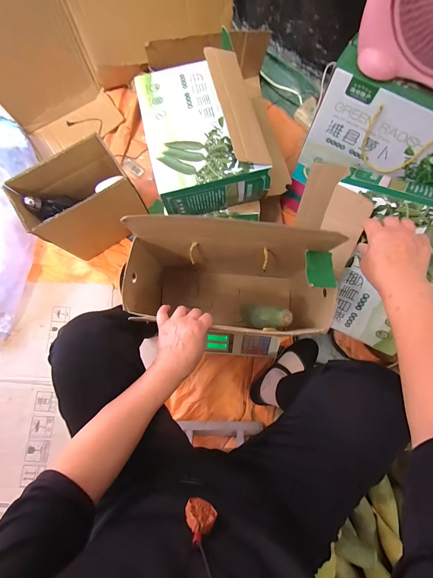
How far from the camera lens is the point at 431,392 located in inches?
10.28

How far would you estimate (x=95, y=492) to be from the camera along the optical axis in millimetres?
320

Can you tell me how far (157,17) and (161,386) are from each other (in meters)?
1.164

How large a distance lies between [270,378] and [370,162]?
1.944ft

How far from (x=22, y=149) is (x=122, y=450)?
1.012 metres

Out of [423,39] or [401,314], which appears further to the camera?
[423,39]

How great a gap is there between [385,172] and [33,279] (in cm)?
105.8

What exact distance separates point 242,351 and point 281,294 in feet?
0.667

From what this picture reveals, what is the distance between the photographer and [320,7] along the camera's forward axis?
2.560 feet

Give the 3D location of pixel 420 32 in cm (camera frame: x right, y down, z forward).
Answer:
(33.4, -41.9, 42.7)

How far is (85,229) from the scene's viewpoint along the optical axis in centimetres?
71.5

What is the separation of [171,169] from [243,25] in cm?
78.9

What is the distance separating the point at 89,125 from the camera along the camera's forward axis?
3.158 ft

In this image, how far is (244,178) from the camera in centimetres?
61.0

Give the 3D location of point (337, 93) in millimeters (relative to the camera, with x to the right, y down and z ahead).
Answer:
(254, -412, 551)

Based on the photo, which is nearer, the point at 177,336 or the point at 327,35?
the point at 177,336

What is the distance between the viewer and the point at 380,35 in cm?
45.9

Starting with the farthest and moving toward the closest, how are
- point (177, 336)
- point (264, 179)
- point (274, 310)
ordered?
point (264, 179) → point (274, 310) → point (177, 336)

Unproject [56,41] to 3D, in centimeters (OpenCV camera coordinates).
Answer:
(-49.7, -76.6, 80.9)

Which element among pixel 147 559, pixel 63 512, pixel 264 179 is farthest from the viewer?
pixel 264 179

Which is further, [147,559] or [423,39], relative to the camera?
[423,39]

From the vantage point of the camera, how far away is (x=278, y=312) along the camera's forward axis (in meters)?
0.493

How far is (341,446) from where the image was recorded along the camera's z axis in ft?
1.302
